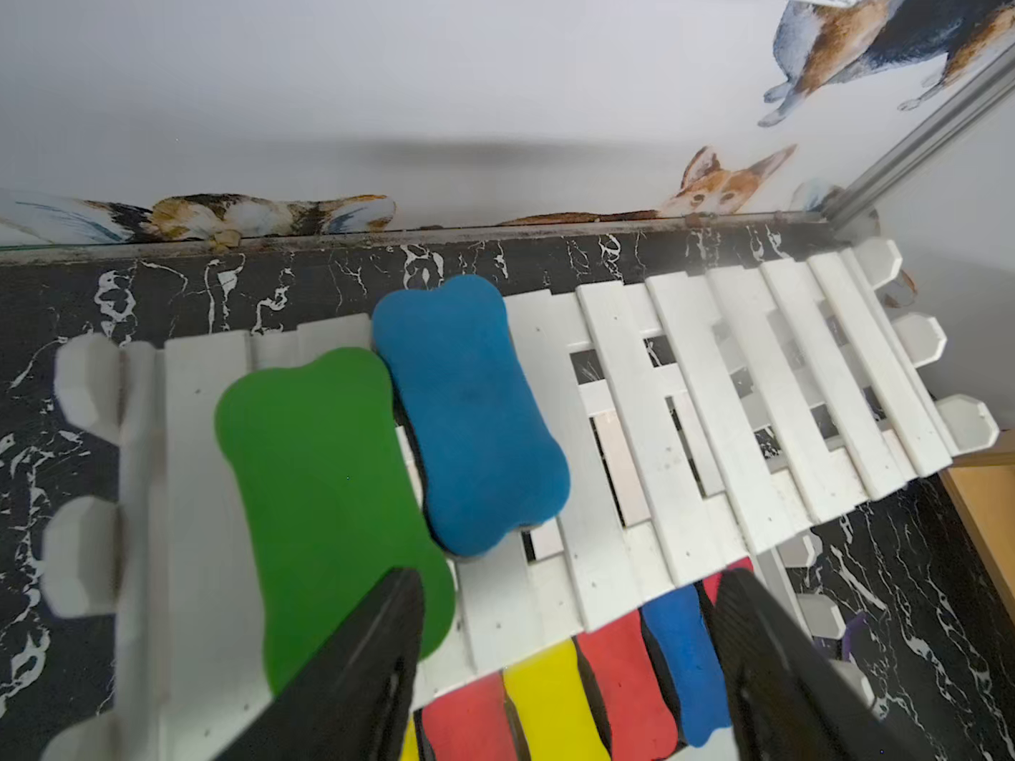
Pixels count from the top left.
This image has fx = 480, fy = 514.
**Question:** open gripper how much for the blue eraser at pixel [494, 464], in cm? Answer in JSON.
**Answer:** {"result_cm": 3.2}

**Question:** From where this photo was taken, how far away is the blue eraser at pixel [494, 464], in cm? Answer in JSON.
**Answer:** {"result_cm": 12.2}

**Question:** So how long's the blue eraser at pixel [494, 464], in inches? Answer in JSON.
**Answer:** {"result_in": 2.6}

